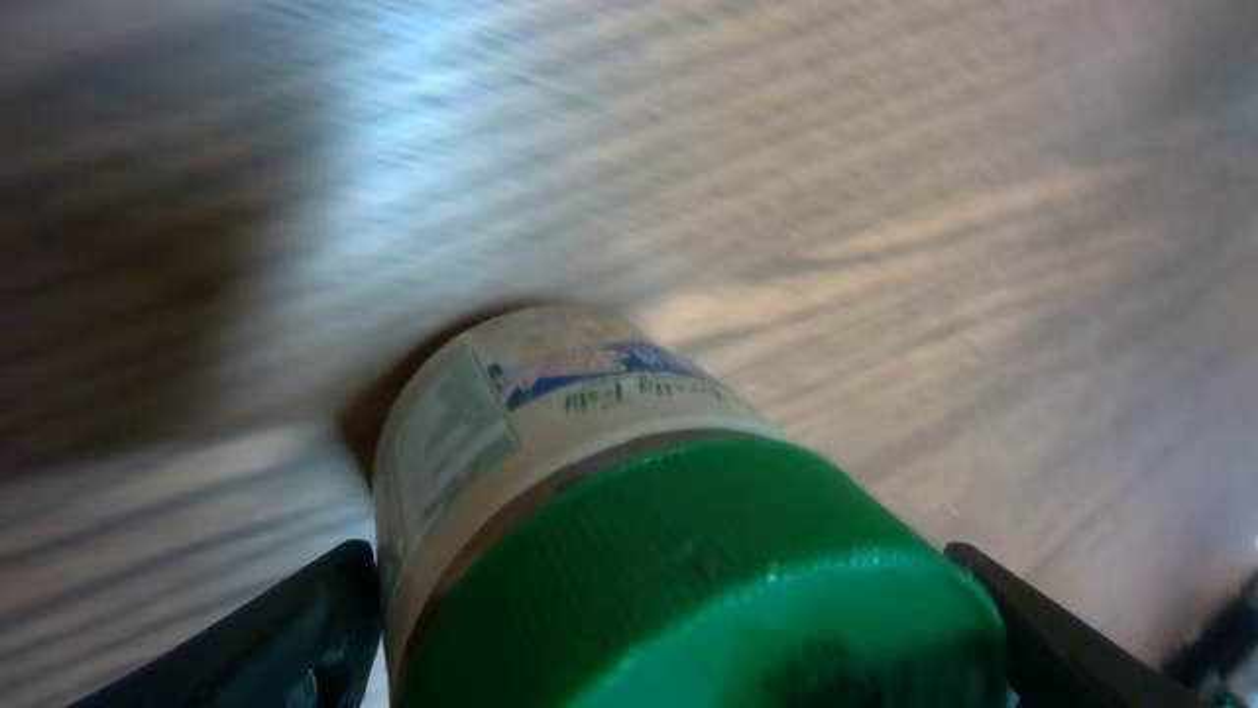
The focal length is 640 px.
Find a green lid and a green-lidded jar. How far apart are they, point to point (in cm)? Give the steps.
Green lid: pixel (714, 583), depth ≈ 5.6 cm
Green-lidded jar: pixel (661, 569), depth ≈ 5.9 cm
Difference in the image plane ≈ 0.5 cm
Depth difference = 5.9 − 5.6 = 0.3 cm
Distance = √(difference in the image plane² + depth difference²) = √(0.5² + 0.3²) = 0.6 cm
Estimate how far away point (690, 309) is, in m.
0.148
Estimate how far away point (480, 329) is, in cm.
12.2
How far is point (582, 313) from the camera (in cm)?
13.1
